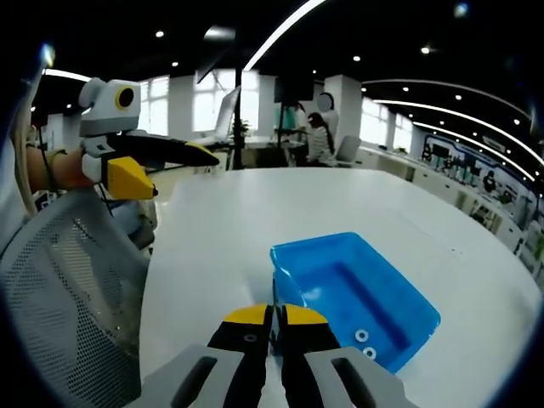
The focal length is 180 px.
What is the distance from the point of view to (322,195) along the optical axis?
0.496 meters

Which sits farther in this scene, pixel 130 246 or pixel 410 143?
pixel 410 143

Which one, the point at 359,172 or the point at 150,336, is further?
the point at 359,172

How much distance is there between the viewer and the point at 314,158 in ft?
7.019

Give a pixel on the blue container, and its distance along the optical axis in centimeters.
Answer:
(357, 297), 18.7 centimeters

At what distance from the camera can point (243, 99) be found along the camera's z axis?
137.84 inches

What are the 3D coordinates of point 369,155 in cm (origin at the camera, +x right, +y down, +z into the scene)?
(170.9, -113.4, 276.2)

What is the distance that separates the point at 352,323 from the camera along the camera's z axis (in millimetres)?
155

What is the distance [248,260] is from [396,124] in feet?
22.347

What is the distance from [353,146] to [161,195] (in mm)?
2871

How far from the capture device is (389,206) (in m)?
0.458

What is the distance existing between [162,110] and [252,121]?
223.1 centimetres

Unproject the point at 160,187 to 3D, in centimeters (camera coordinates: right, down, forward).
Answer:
(-196.1, -52.6, 259.8)

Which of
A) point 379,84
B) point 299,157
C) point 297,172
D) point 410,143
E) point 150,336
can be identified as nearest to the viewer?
point 150,336

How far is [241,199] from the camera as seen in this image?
17.10 inches

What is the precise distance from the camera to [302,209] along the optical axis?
0.403 metres

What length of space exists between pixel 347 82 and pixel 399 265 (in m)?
4.293

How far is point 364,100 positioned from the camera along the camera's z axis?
154.59 inches
